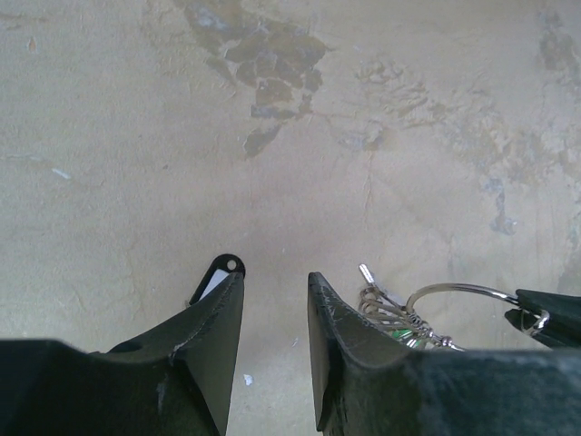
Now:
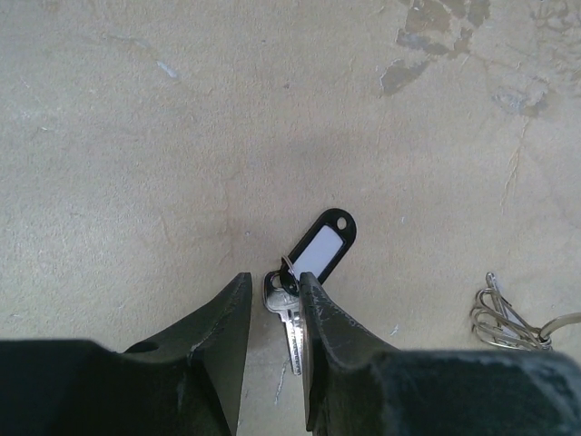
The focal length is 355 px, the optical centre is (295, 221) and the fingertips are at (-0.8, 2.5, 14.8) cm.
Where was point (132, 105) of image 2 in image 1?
[35, 207]
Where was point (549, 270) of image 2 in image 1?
[416, 264]
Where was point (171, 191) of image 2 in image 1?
[80, 269]
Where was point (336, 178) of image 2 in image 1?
[220, 230]
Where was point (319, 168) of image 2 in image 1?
[204, 225]
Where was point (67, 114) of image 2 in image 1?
out of view
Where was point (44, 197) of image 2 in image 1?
out of view
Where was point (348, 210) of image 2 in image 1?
[235, 253]
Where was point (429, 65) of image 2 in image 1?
[282, 128]
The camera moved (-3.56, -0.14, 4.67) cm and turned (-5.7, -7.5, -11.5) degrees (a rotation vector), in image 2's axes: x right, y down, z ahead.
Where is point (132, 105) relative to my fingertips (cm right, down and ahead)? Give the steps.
Match in image 1: (35, 207)
Lens distortion: small
Without the rotation = (35, 207) rotated by (5.7, 7.5, 11.5) degrees = (108, 130)
Disparity in y = 130 - 105 = 25 px
Pixels from centre = 130 - 221 = -91 px
Depth = (focal length * move down - pixels from centre * move ahead) / disparity = (355 * (-0.14) - (-91) * 4.67) / 25 = (-49.7 - (-424.97)) / 25 = 375.27 / 25 = 15.0 cm
Right of the camera = (x - centre x) * depth / focal length = (132 - 295) * 15.0 / 355 = -6.9 cm
Down from the camera = (y - centre y) * depth / focal length = (105 - 221) * 15.0 / 355 = -4.9 cm
Offset = (right, down, depth) - fingertips = (-6.9, -4.9, 15.0) - (-0.8, 2.5, 14.8) = (-6.1, -7.4, 0.2) cm
If I closed now, would that point be between the fingertips? no
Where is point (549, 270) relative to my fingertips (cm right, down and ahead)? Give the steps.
Match in image 1: (416, 264)
Lens distortion: small
Without the rotation = (416, 264) rotated by (5.7, 7.5, 11.5) degrees = (460, 259)
Disparity in x = 460 - 549 = -89 px
Pixels from centre = 460 - 295 = 165 px
Depth = (focal length * move right - pixels from centre * move ahead) / disparity = (355 * (-3.56) - 165 * 4.67) / (-89) = (-1263.8 - 770.55) / (-89) = -2034.35 / (-89) = 22.9 cm
Right of the camera ≈ 16.7 cm
Down from the camera ≈ 3.2 cm
Offset = (right, down, depth) - fingertips = (16.7, 3.2, 22.9) - (-0.8, 2.5, 14.8) = (17.5, 0.7, 8.1) cm
If I closed now, would that point be between the fingertips? no
